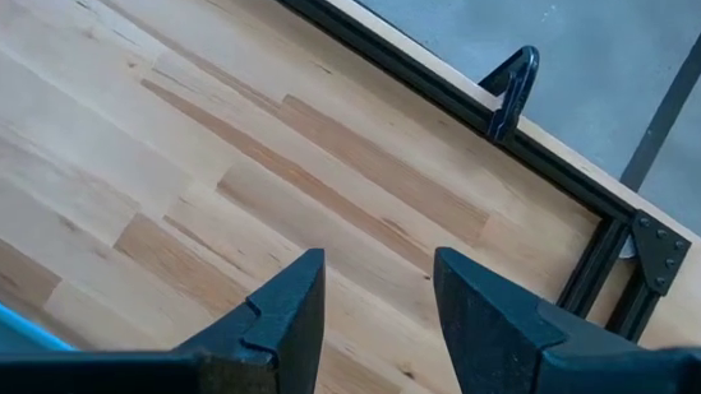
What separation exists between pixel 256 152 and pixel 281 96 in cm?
5.9

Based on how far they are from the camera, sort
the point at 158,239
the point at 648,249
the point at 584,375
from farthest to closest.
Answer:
1. the point at 648,249
2. the point at 158,239
3. the point at 584,375

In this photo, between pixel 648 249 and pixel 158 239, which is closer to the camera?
pixel 158 239

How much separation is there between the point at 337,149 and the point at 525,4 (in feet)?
4.286

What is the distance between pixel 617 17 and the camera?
4.666 ft

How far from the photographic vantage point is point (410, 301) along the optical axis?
1.277 ft

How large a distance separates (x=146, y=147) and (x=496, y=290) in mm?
369

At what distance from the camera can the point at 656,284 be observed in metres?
0.393

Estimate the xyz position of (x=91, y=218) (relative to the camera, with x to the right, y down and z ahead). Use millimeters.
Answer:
(-230, 19, 363)

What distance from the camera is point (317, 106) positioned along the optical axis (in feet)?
1.297

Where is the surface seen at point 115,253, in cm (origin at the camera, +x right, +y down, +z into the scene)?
(-20.8, 5.0, 36.3)

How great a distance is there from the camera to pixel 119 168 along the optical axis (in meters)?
0.370

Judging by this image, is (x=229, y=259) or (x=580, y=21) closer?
(x=229, y=259)

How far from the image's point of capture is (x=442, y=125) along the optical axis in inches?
16.05

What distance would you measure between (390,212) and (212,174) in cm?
16.9

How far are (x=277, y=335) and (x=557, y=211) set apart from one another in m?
0.413

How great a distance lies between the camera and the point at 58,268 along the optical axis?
357mm

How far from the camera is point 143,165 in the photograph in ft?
1.223

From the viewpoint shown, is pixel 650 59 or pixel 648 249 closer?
pixel 648 249

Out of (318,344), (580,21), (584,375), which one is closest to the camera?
(584,375)

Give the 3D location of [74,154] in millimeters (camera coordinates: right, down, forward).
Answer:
(-248, -38, 367)

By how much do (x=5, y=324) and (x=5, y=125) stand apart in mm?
173

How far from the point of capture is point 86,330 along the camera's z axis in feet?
1.165
